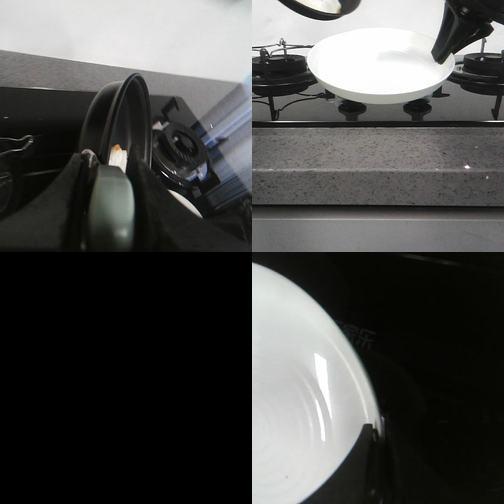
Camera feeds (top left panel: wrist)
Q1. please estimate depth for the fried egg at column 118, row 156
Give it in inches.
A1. 8.6 in

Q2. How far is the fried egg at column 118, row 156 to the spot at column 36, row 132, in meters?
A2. 0.265 m

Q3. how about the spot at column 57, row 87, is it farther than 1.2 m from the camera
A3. Nope

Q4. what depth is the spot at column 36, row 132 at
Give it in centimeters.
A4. 44.1 cm

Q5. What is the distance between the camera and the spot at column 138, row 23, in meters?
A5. 0.604 m

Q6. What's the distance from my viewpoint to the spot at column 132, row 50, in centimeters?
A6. 66.9 cm

